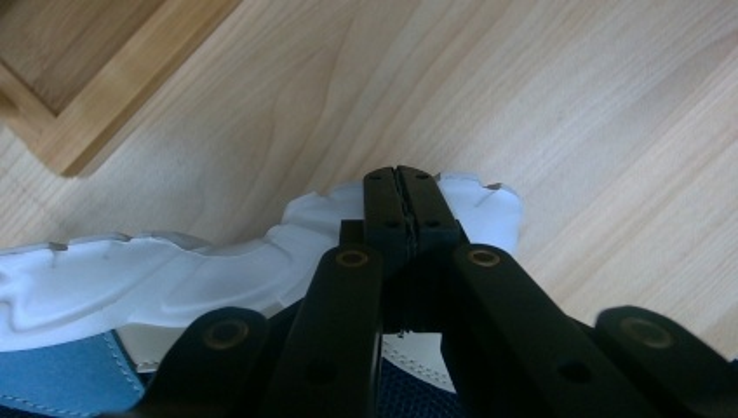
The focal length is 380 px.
camera depth of the spot at <159, 145>: 19 cm
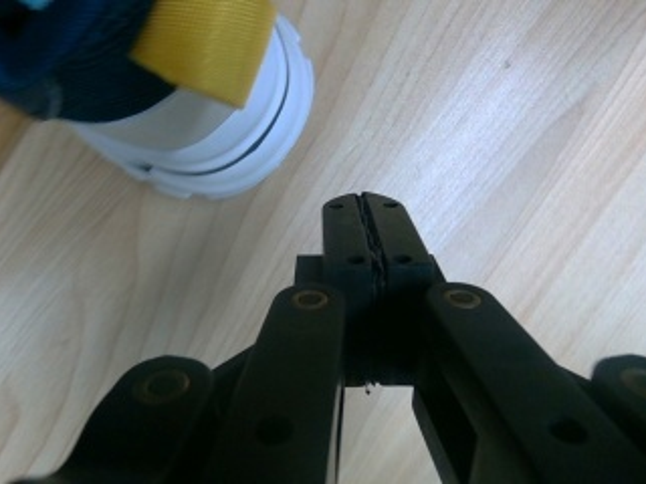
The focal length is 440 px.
camera depth of the spot at <128, 180>: 18 cm
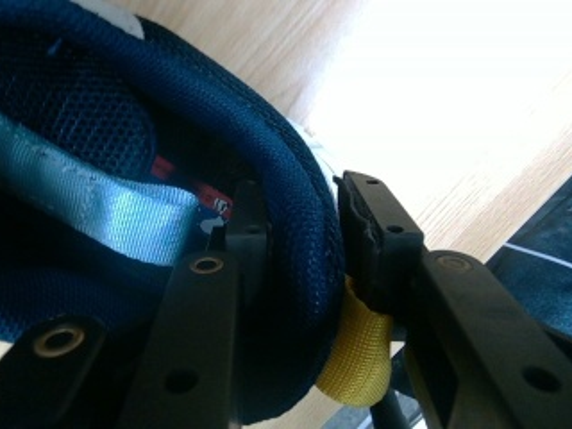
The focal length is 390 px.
camera depth of the spot at <326, 294>: 9 cm
